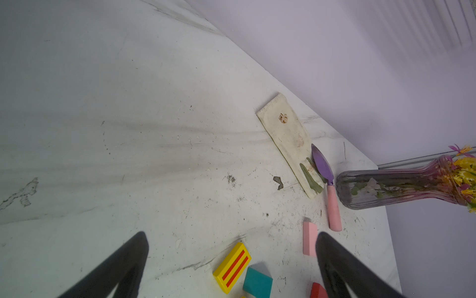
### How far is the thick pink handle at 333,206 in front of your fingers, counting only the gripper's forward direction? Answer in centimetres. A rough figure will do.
24

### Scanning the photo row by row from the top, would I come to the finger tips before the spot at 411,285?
yes

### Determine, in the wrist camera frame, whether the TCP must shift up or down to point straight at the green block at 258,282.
down

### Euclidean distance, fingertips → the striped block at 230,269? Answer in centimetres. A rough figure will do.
19

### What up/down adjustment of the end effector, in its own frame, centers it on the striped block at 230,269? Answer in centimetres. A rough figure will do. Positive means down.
17

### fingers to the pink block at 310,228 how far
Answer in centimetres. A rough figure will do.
33

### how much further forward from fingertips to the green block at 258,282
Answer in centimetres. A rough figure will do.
8

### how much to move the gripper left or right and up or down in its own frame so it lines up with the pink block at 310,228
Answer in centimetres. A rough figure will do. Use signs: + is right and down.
[17, 22]

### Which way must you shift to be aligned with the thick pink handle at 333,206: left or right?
right

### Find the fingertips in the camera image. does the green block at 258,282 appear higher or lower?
lower

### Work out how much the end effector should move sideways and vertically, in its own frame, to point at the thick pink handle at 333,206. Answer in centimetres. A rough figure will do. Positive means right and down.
[25, 22]

